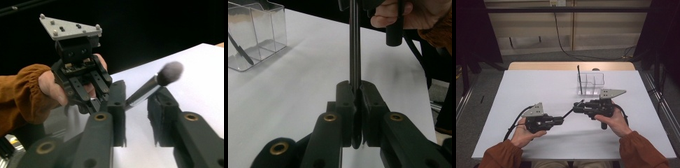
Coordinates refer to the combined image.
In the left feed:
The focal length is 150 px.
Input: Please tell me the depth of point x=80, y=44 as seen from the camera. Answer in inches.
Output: 8.3
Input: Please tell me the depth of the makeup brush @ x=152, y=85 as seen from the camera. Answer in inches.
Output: 3.0
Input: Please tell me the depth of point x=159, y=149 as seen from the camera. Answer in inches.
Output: 9.0
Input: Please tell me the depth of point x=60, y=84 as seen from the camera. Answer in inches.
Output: 8.4
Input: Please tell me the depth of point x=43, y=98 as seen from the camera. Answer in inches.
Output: 11.8
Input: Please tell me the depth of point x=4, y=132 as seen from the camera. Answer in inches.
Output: 13.6
